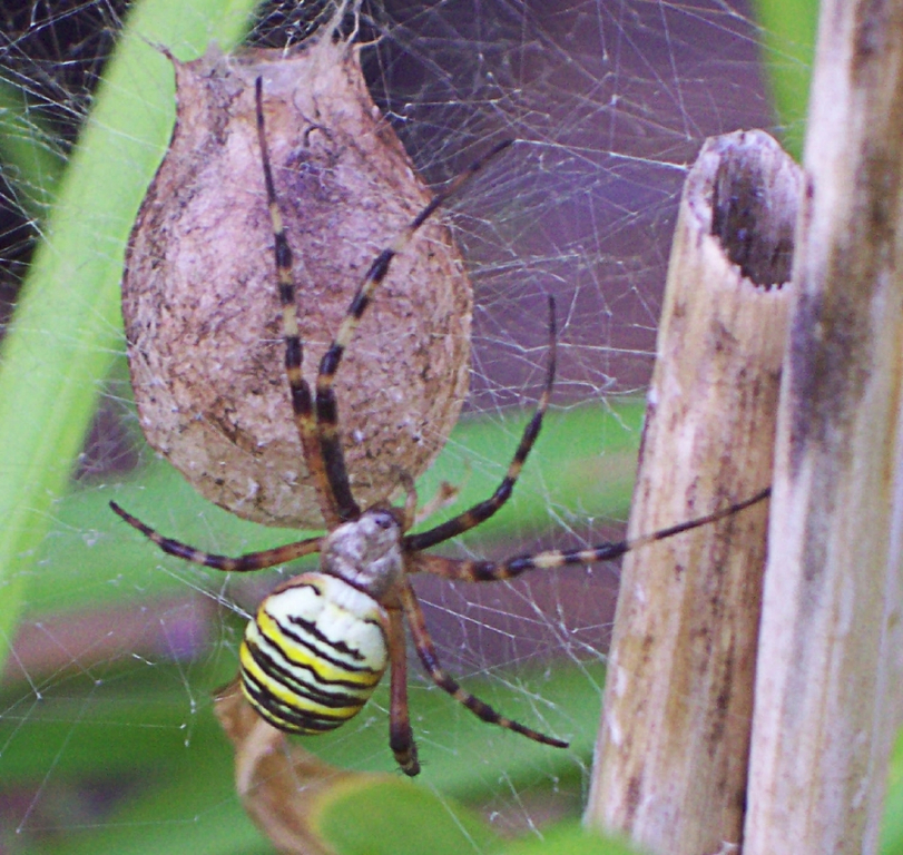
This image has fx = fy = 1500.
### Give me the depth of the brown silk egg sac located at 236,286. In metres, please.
That's 0.08 m.

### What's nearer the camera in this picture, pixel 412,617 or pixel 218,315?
Pixel 218,315 is closer.

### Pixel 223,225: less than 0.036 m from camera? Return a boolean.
false

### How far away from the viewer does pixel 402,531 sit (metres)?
Roughly 0.10 m from the viewpoint.

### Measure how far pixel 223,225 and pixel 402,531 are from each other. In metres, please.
Looks like 0.03 m.

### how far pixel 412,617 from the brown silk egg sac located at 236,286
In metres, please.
0.03 m or so.

